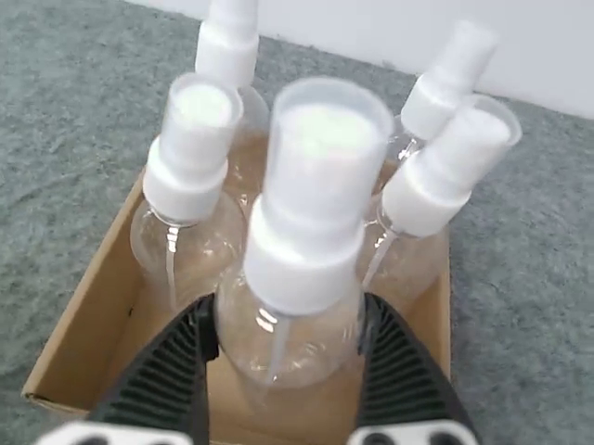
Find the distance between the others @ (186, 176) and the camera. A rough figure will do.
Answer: 115 mm from the camera.
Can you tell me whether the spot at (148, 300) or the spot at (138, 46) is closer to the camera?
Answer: The spot at (148, 300) is closer.
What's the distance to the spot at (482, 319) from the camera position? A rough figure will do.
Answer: Looks like 230 mm.
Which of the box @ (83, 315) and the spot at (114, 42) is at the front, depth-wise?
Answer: I'd say the box @ (83, 315).
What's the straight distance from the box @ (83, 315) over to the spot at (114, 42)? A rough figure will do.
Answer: 245 mm or so.
